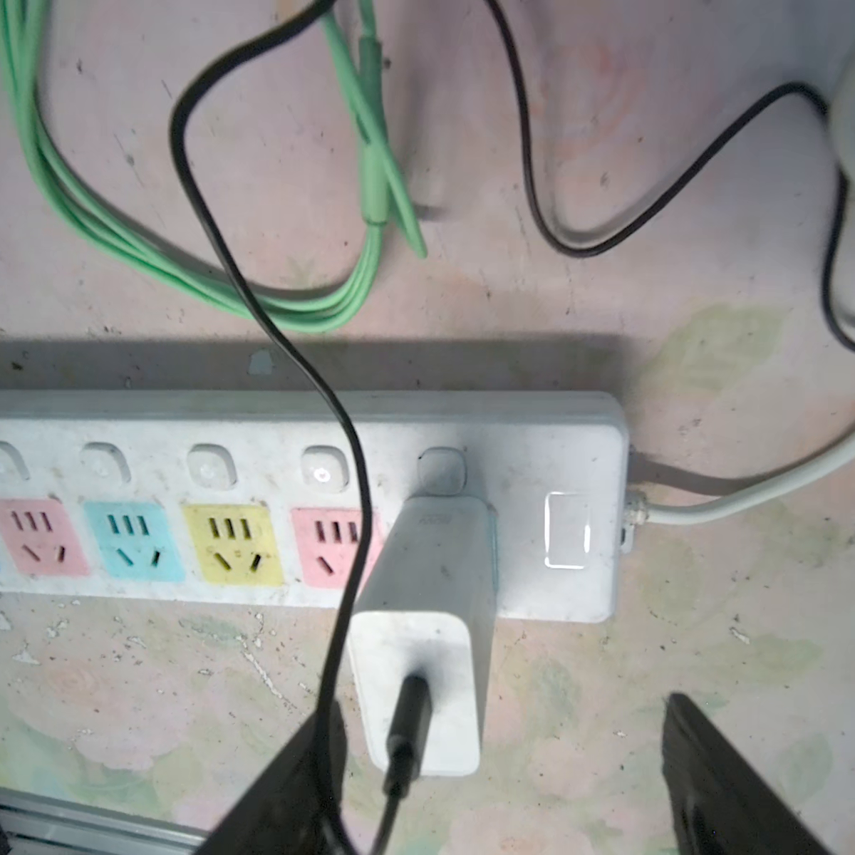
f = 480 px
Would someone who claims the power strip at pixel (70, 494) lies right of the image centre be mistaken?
Yes.

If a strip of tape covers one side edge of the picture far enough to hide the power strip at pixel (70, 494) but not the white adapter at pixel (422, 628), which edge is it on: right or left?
Left.

